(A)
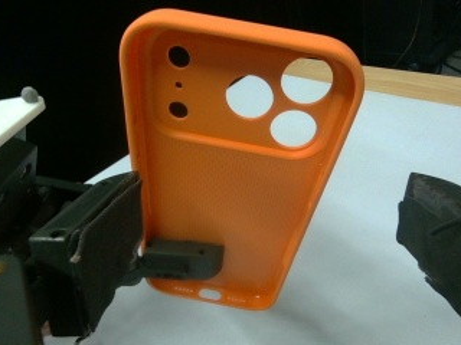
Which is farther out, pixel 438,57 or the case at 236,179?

Pixel 438,57.

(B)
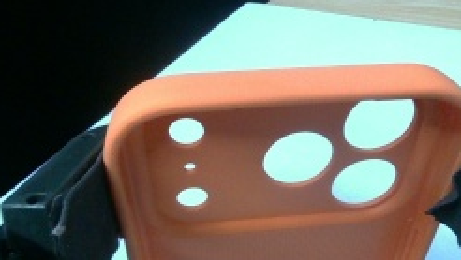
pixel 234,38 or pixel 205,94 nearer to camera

Pixel 205,94.

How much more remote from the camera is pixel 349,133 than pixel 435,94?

25.2 centimetres.

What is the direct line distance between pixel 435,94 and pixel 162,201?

6.0 centimetres.

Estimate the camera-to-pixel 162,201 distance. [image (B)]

9.1 centimetres.

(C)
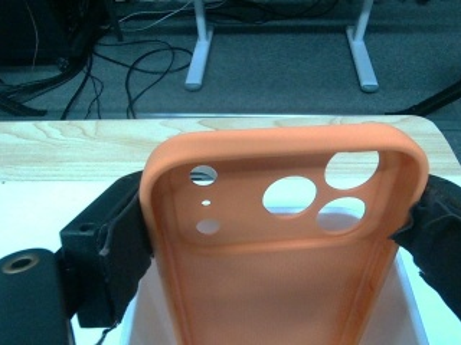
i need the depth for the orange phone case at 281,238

9.5 centimetres.

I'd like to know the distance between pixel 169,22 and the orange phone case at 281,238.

184.4 centimetres.

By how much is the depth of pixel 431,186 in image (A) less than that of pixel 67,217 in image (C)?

16.7 centimetres.

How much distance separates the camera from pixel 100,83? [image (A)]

87.7 centimetres.

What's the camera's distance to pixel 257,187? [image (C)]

8.5 centimetres.

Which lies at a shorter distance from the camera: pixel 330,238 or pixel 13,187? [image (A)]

Pixel 13,187.

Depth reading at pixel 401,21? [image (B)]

43.4 centimetres.

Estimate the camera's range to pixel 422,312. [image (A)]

20.5 centimetres.

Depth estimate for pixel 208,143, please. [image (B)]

8.4 centimetres.

